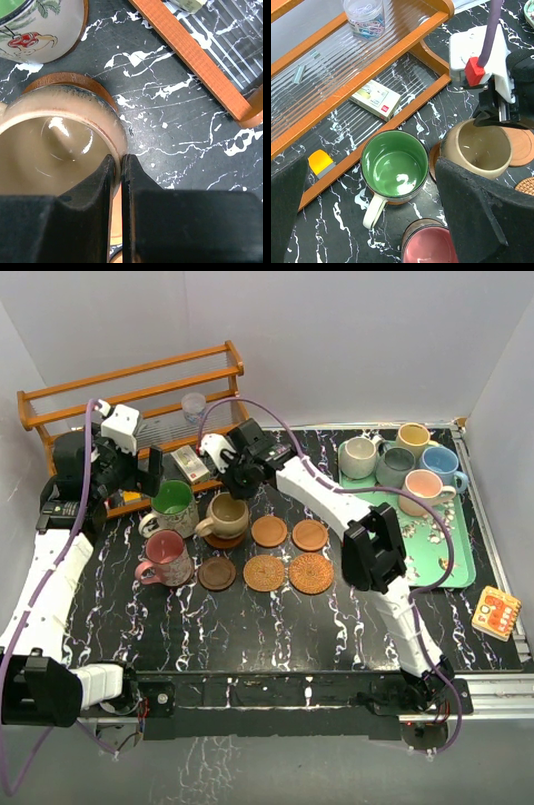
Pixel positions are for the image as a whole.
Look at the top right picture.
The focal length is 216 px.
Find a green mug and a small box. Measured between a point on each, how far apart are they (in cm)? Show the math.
Green mug: at (394, 167), depth ≈ 40.9 cm
Small box: at (375, 99), depth ≈ 44.5 cm
Gap in the image plane ≈ 13.8 cm
Depth gap = 44.5 - 40.9 = 3.6 cm
Distance = sqrt(gap in the image plane^2 + depth gap^2) = sqrt(13.8^2 + 3.6^2) = 14.3 cm
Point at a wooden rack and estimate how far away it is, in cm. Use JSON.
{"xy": [338, 65], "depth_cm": 34.9}
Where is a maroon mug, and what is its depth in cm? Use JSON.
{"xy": [431, 246], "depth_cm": 27.5}
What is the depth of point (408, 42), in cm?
34.0
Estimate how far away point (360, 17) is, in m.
0.319
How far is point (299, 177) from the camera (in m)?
0.135
